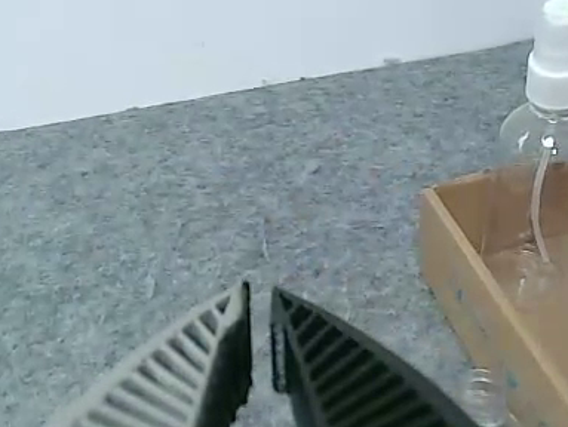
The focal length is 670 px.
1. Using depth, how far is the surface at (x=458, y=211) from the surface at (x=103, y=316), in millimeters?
191
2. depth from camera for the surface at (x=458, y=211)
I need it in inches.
13.2
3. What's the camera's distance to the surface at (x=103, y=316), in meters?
0.355
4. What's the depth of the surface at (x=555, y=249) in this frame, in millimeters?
345
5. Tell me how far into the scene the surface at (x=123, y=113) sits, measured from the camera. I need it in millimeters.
481
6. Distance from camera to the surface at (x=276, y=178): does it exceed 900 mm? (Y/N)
N
